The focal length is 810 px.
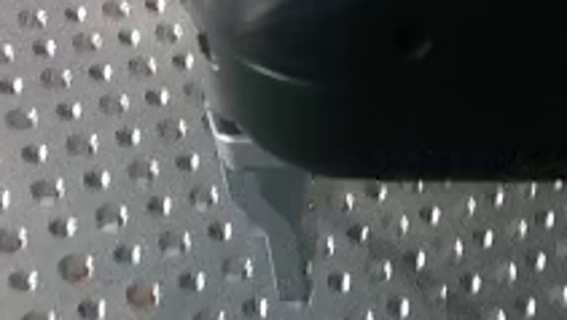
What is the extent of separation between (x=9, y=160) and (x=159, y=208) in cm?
4.6

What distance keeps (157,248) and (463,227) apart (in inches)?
4.01

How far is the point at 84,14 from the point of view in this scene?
1.006 ft

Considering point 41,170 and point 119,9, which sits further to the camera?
point 119,9

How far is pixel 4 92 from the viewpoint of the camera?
0.281 metres

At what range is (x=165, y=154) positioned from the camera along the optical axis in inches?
10.70

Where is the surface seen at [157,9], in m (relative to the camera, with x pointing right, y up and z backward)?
(-0.045, 0.055, -0.317)

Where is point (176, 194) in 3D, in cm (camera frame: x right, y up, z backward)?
(-3.3, -1.1, -26.3)

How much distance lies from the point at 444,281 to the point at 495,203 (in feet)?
0.140

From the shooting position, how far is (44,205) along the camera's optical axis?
252 millimetres

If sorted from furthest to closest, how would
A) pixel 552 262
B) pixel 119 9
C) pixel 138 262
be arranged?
1. pixel 119 9
2. pixel 552 262
3. pixel 138 262

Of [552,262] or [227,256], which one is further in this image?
[552,262]

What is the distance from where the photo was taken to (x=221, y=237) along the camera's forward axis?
0.256 metres

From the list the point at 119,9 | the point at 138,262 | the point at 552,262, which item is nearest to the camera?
the point at 138,262

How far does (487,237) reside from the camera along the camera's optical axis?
0.273 meters

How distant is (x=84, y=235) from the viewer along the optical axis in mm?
248

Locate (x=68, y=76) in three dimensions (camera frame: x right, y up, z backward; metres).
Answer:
(-0.070, 0.027, -0.287)

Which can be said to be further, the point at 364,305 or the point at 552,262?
the point at 552,262

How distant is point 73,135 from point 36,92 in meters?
0.020

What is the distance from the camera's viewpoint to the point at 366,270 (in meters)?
0.256

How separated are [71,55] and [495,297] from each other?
0.163 meters

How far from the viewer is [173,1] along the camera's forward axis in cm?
31.8

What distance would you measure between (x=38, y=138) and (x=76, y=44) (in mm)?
47
